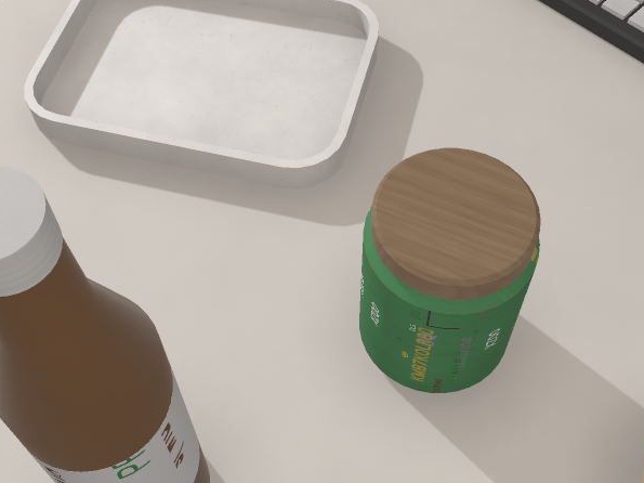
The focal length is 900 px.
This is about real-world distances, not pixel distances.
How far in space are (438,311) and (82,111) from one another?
0.282 metres

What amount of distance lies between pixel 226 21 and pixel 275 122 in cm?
9.3

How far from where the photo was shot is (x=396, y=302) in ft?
1.245

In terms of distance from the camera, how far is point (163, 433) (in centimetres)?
32.3

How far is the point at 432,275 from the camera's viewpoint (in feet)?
1.170

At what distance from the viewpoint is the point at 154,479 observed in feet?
1.110

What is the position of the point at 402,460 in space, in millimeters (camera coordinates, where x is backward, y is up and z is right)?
(-427, -104, 38)

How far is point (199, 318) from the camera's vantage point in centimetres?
46.9

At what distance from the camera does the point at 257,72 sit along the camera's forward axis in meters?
0.557

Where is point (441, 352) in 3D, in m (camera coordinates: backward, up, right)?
(-0.400, -0.049, 0.053)

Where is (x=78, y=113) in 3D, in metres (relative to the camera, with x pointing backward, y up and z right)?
(-0.542, 0.079, -0.149)

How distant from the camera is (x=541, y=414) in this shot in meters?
0.439

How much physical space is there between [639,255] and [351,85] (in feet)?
0.633

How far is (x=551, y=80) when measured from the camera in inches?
21.77

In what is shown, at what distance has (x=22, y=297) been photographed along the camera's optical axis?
0.236 metres
